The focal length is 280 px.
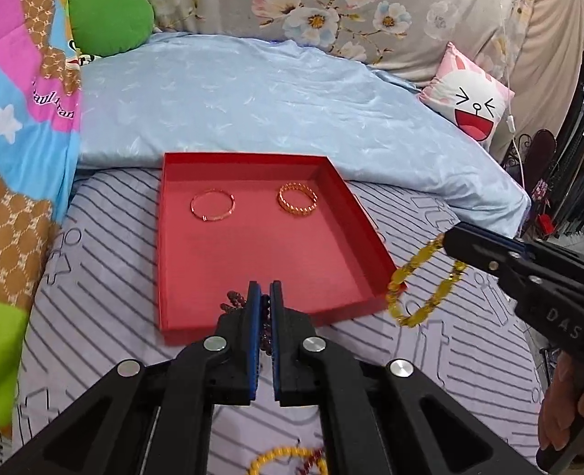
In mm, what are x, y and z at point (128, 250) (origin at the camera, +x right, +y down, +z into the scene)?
(-180, 18, 274)

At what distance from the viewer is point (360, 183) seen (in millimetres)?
472

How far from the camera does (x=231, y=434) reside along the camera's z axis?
7.47 inches

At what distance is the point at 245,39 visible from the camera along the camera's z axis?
838 millimetres

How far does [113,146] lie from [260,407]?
37.7cm

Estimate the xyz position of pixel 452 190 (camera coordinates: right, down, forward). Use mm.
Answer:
(357, -96, 542)

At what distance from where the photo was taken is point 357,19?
84.9 cm

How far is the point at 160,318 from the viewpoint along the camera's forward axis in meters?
0.194

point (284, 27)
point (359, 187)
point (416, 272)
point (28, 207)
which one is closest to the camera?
point (28, 207)

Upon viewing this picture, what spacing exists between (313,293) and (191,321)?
0.436ft

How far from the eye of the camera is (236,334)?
0.267ft

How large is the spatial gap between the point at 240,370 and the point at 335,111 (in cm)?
63.1

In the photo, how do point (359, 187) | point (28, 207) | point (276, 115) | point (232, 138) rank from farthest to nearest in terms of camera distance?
point (276, 115) → point (359, 187) → point (232, 138) → point (28, 207)

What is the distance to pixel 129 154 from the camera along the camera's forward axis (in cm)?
33.2

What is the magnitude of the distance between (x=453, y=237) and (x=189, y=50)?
0.897m

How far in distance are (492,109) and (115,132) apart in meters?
1.267

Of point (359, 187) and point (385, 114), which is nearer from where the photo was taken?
point (359, 187)

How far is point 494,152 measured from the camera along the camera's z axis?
1.105 meters

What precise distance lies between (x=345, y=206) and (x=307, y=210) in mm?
53

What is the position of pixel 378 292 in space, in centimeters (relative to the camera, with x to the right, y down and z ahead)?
(10.2, 6.5, 31.6)

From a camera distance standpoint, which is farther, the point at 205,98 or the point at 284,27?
the point at 284,27

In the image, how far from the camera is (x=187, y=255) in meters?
0.293

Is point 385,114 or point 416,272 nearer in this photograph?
point 416,272
